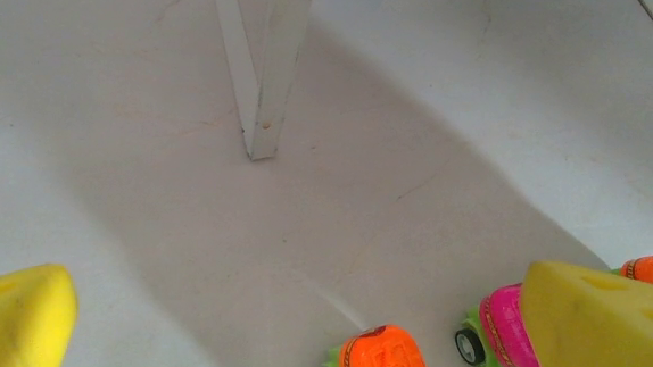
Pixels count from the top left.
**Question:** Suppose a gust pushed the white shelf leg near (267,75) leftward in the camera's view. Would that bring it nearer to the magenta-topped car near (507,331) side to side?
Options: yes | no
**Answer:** no

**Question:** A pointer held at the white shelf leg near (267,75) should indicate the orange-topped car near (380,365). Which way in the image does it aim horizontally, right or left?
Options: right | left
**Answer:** right

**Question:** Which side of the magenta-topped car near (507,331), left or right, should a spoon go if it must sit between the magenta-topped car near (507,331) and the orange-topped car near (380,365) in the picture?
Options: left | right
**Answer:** left

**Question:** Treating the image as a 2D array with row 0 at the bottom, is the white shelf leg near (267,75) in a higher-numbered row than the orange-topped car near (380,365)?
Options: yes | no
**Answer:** yes

